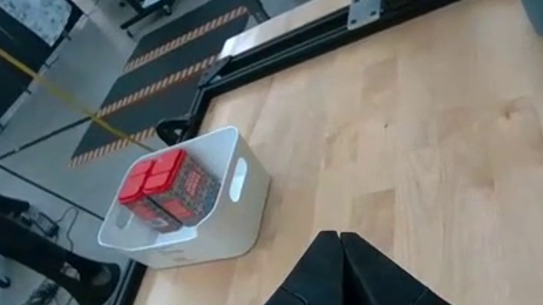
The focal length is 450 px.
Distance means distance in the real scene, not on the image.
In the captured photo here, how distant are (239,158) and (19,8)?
18.623 ft

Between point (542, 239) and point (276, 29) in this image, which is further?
point (276, 29)

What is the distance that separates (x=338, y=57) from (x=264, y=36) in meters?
0.209

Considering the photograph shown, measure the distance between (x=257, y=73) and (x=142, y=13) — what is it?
3908mm

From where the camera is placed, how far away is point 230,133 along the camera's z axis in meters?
0.544

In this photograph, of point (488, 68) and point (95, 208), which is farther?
point (95, 208)

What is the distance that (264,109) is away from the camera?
681 millimetres

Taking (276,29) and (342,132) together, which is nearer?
(342,132)

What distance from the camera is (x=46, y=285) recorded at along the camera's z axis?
244.3 cm

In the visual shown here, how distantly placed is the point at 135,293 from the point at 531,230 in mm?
464

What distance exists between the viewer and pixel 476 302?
32.7cm

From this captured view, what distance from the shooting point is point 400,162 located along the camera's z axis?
0.461 m

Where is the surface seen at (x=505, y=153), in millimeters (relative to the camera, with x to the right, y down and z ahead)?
(215, 1, 396)

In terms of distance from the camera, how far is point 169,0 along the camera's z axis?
14.286 feet

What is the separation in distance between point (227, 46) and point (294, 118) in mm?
332

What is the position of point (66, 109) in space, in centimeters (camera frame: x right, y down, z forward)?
(-184.8, -38.5, 415.5)

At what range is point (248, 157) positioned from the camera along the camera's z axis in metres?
0.526

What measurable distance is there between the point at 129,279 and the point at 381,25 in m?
0.485

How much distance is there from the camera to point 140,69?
3.723 meters

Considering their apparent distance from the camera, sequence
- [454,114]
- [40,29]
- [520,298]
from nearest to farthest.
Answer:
[520,298] → [454,114] → [40,29]

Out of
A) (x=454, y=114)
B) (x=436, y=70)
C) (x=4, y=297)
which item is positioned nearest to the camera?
(x=454, y=114)

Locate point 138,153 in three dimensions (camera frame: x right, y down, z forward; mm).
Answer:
(-817, 8, 2795)

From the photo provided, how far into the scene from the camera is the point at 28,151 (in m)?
4.068
